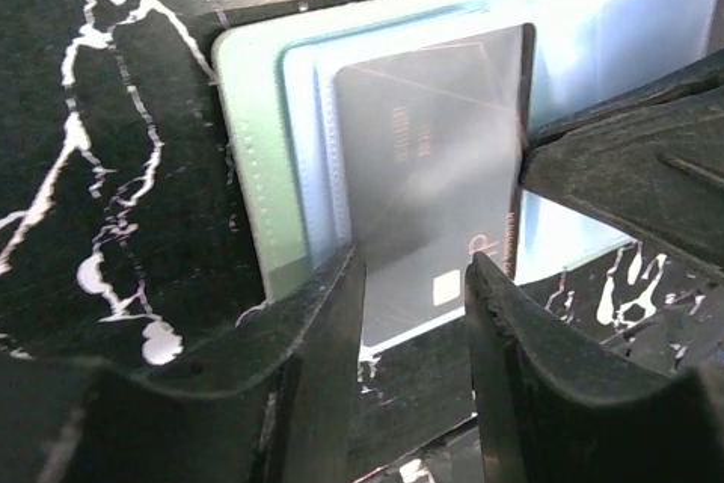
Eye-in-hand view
Where along the depth axis is the card holder @ (626,18), counting from the camera? Answer in inches. Reply in plain English. The card holder @ (626,18) sits about 6.6 inches away.
Estimate the straight-line distance from the gripper tips to the dark card @ (430,154). Answer in inches. Reply in plain English. About 1.1 inches straight-line.
Sighting down the gripper, is the card holder @ (626,18) within 1.7 inches of that line? Write 1 for yes and 0 for no. 0
